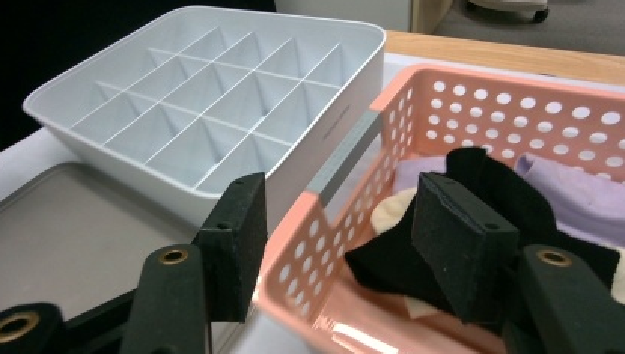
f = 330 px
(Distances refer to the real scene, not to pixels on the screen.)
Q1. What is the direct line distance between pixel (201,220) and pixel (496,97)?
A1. Approximately 232mm

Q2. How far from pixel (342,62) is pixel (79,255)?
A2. Approximately 312mm

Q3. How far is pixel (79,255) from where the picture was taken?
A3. Approximately 282mm

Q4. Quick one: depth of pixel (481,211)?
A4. Approximately 77mm

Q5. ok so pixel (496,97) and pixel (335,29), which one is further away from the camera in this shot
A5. Pixel (335,29)

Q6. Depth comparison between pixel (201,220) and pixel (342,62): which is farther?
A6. Pixel (342,62)

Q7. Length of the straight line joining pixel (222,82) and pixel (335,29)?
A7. Approximately 139mm

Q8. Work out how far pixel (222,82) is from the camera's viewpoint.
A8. Approximately 373mm

